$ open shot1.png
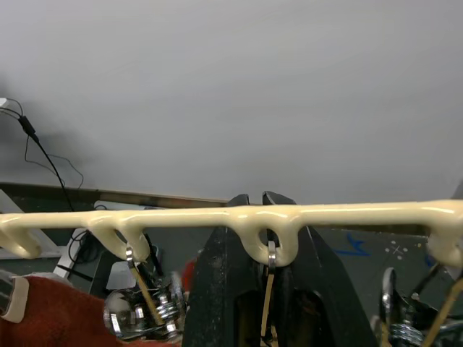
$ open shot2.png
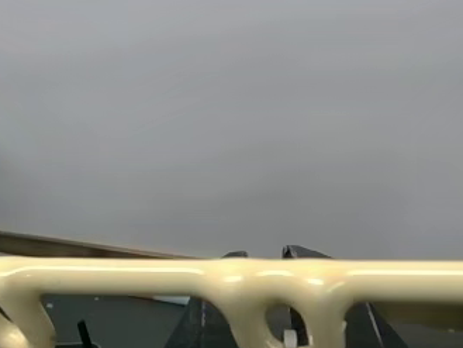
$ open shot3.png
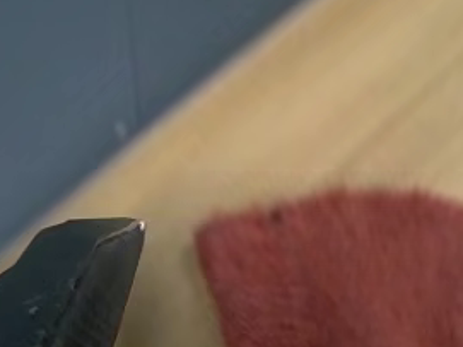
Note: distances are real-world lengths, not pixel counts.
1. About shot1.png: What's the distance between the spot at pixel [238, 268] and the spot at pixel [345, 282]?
0.9 inches
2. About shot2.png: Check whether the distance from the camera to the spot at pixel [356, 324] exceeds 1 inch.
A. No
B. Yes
B. Yes
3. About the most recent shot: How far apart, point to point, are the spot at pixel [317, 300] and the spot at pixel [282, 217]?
0.7 inches
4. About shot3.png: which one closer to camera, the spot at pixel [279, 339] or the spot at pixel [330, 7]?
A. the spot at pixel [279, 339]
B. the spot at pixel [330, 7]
A. the spot at pixel [279, 339]
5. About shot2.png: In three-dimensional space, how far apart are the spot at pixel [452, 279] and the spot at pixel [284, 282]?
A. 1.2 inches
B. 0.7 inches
B. 0.7 inches
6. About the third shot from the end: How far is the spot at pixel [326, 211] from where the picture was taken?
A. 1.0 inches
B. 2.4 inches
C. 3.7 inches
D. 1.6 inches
B. 2.4 inches
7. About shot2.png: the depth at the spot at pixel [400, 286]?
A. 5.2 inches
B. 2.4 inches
B. 2.4 inches
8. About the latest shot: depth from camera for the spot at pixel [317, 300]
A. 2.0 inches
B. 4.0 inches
B. 4.0 inches
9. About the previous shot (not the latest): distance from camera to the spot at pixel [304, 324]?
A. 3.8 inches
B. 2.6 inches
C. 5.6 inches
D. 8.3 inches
B. 2.6 inches
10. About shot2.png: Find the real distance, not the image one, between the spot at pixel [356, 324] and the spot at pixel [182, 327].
1.0 inches
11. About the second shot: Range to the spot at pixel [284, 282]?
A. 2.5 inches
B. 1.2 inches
A. 2.5 inches
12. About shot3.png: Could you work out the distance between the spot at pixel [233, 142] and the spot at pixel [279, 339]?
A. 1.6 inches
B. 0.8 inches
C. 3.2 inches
A. 1.6 inches
